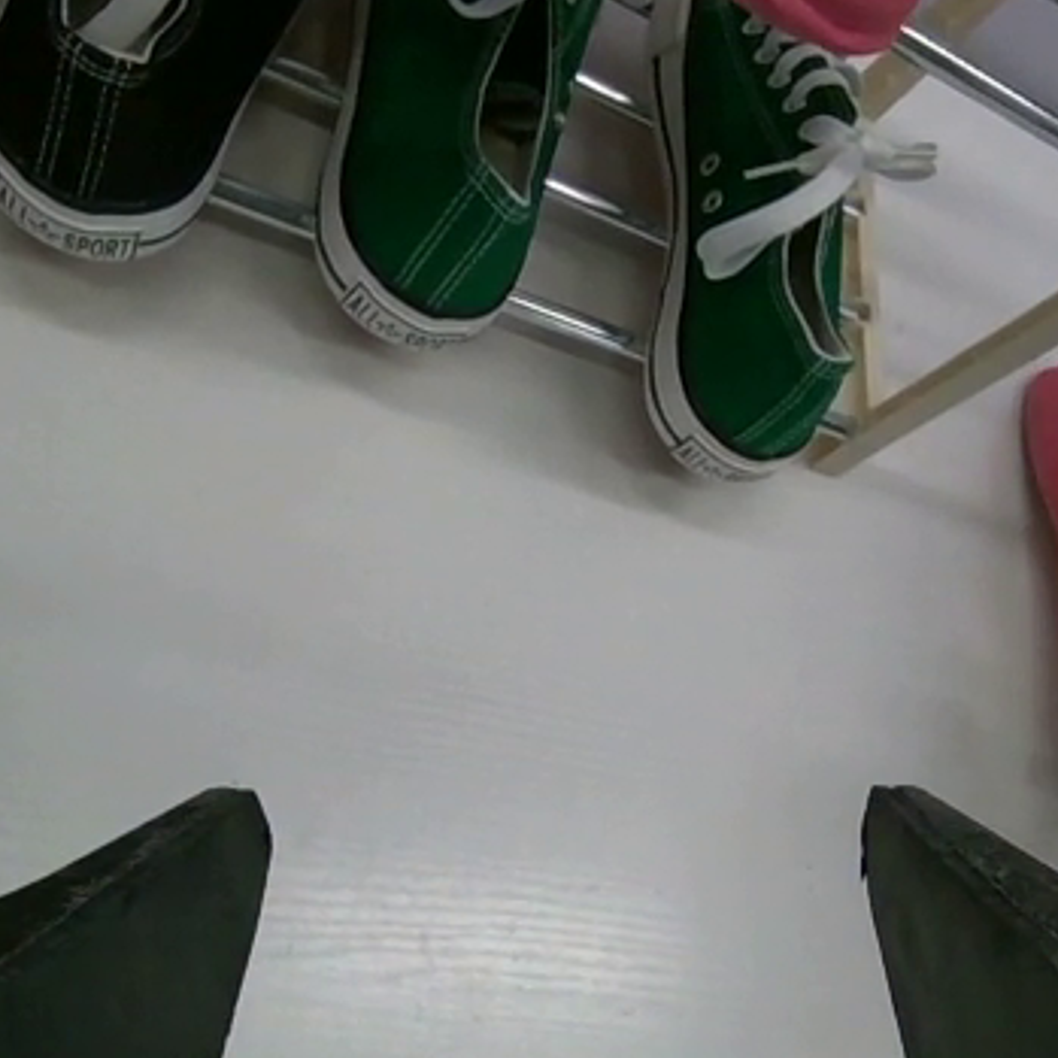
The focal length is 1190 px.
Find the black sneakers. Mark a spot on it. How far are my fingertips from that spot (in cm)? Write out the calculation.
Where the fingertips would meet: pixel (561, 810), depth ≈ 14.9 cm
Black sneakers: pixel (83, 104), depth ≈ 28.9 cm
Ahead = object depth − fingertip depth = 28.9 − 14.9 = 14.0 cm
Right of the fingertips ≈ -12.3 cm
Down from the fingertips ≈ -15.8 cm
Distance = √(ahead² + right² + down²) = √(14.0² + (-12.3)² + (-15.8)²) = 24.4 cm
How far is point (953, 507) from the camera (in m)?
0.559
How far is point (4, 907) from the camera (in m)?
0.102
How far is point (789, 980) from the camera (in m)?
0.441
